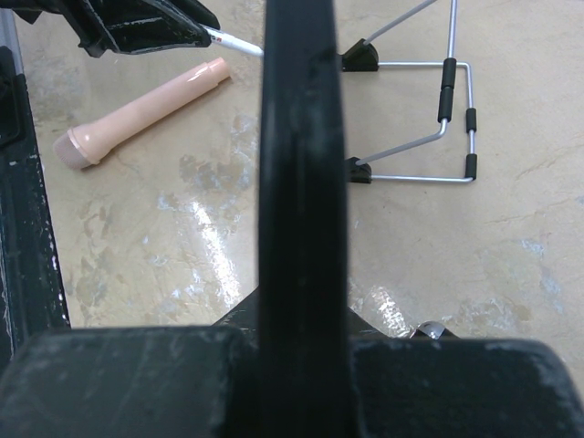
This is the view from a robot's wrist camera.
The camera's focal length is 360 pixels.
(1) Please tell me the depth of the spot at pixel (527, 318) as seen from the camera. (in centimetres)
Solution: About 31 cm.
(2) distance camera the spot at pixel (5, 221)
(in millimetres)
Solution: About 448 mm.
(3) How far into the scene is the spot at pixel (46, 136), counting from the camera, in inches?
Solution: About 19 in.
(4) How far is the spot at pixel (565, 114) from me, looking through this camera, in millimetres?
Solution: About 366 mm.
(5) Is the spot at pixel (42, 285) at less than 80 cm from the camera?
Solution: Yes.
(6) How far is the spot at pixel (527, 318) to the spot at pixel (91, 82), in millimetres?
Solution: About 610 mm.
